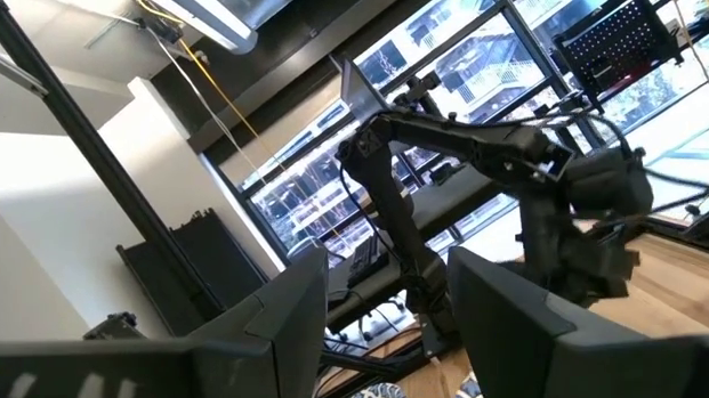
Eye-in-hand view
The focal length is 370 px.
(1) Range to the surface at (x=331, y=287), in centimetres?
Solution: 127.4 cm
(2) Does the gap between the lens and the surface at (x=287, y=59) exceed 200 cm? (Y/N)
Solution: Y
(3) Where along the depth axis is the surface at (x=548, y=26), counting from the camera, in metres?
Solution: 3.366 m
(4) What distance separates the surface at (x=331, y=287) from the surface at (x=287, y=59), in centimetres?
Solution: 277.2 cm
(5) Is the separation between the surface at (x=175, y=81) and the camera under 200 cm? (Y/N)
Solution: N
